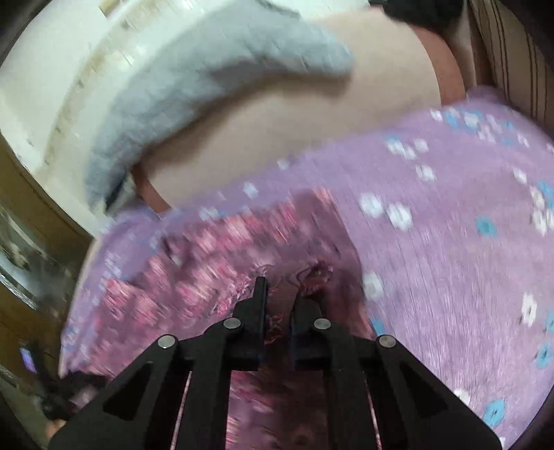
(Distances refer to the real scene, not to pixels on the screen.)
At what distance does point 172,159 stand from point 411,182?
412 millimetres

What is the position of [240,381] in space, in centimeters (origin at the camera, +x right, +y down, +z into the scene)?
(-3.0, 13.4, 15.1)

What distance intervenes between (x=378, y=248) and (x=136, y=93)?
42.4cm

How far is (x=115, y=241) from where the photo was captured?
0.475 metres

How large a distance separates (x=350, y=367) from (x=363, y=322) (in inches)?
3.12

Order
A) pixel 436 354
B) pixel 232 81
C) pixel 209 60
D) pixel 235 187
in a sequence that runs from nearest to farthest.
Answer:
1. pixel 436 354
2. pixel 209 60
3. pixel 232 81
4. pixel 235 187

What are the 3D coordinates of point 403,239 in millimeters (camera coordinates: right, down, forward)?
(116, 10, 168)

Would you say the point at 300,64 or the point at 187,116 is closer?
the point at 300,64

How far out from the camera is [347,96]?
282 millimetres

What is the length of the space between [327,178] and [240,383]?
0.251 meters

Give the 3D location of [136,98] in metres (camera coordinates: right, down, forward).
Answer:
(-0.236, -0.221, 0.256)

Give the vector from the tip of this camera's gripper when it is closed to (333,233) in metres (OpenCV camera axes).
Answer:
(0.049, -0.032, 0.049)

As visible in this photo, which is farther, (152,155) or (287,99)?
(152,155)

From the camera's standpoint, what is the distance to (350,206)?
22.1 centimetres

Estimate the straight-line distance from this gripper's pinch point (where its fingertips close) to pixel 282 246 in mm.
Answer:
81

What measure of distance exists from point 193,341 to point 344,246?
13.4cm

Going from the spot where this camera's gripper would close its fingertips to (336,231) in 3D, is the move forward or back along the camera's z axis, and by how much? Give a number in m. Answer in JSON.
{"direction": "forward", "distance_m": 0.050}

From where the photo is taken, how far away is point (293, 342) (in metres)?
0.071

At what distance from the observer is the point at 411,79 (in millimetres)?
240

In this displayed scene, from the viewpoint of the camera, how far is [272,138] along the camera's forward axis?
34.2 centimetres

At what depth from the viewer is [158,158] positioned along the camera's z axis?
38.3cm

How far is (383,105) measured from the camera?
281mm

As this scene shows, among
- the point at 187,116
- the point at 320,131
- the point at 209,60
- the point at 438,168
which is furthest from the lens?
the point at 320,131

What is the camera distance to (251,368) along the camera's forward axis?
0.064 meters

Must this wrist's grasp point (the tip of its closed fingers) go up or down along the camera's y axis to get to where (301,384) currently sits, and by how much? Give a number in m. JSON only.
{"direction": "down", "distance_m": 0.082}

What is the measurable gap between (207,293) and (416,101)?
0.441 meters

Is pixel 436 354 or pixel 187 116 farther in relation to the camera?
pixel 187 116
